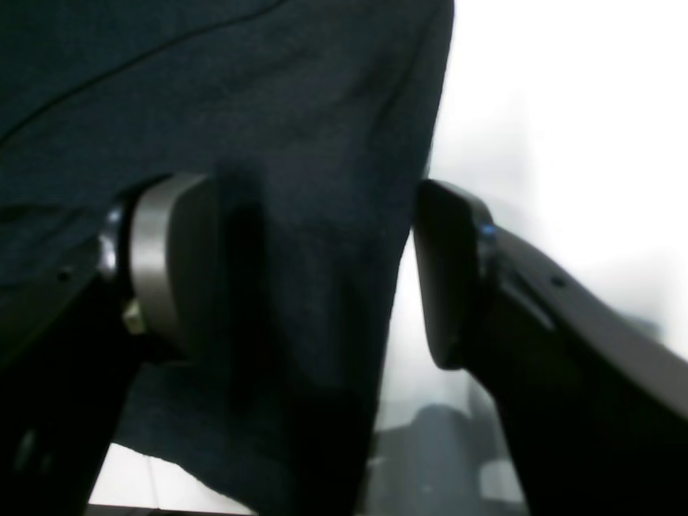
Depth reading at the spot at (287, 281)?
12.4 centimeters from the camera.
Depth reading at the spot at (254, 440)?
13.9 centimeters from the camera.
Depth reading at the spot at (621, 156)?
11.6 centimeters from the camera.
